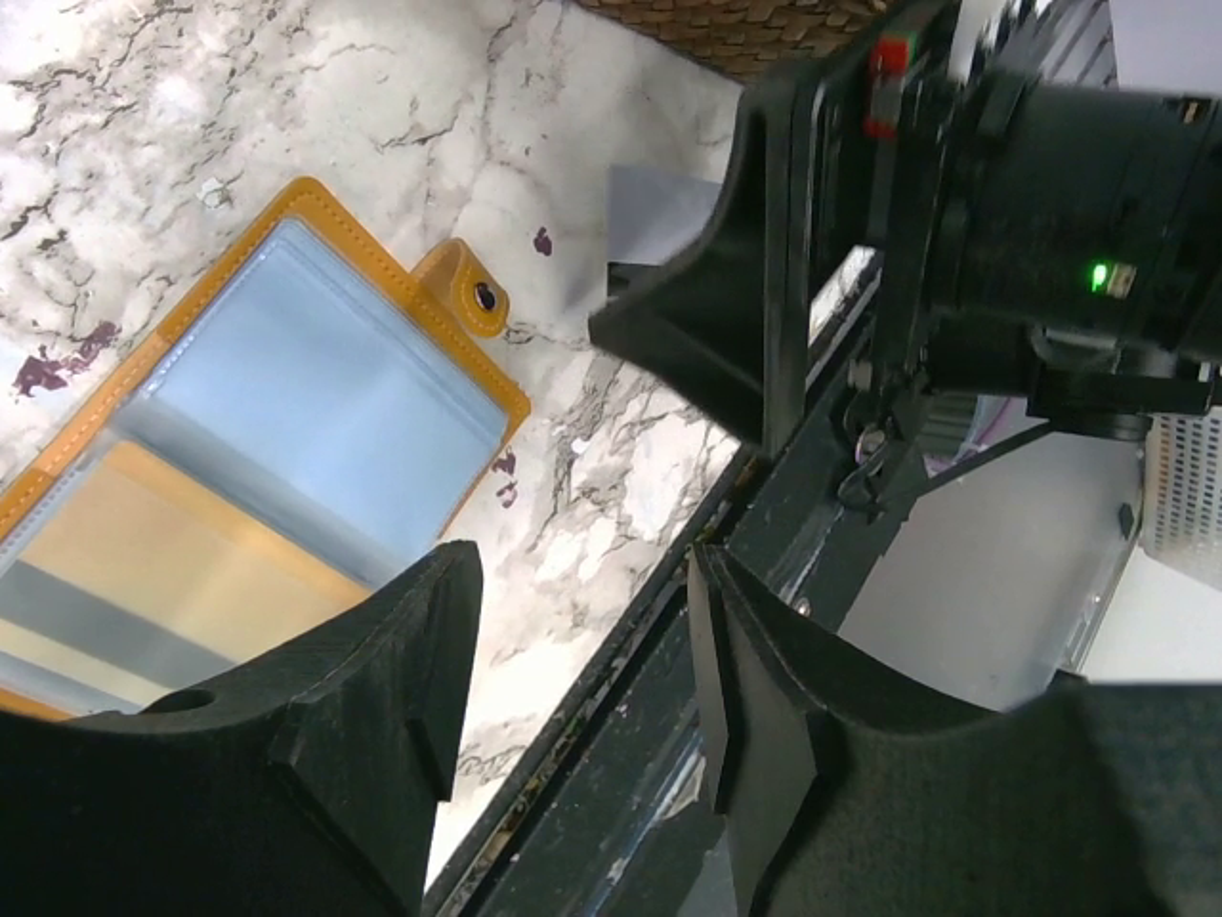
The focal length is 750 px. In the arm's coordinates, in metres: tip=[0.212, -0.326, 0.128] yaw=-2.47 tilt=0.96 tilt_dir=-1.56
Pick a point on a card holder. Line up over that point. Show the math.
Card holder: pixel (277, 453)
Going straight down, the gripper lands at: (370, 489)
Gap right in the picture ≈ -0.026 m
Gap up in the picture ≈ 0.013 m
Picture right, in the arm's axes = (cos(yaw), sin(yaw)) = (cos(-2.47), sin(-2.47)) = (-0.783, -0.622)
Picture up, in the arm's axes = (-sin(yaw), cos(yaw)) = (0.622, -0.783)
Move = gap right * picture right + gap up * picture up = -0.026 * (-0.783, -0.622) + 0.013 * (0.622, -0.783) = (0.028, 0.006) m
Target = tip + move = (0.212, -0.326) + (0.028, 0.006) = (0.240, -0.320) m
Length of the move = sqrt(0.028^2 + 0.006^2) = 0.029 m
Lined up to begin with (within 0.02 m)? 0.029 >= 0.02, so no
